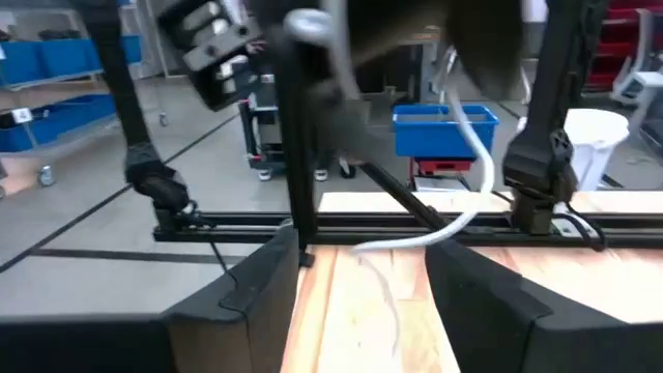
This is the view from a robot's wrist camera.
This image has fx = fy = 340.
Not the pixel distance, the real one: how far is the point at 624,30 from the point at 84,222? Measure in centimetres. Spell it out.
Four hundred seventy-nine centimetres
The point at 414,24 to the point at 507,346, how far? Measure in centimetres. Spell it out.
Seven centimetres
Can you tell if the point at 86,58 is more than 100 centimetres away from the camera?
Yep
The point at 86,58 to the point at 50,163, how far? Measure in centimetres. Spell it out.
One hundred four centimetres
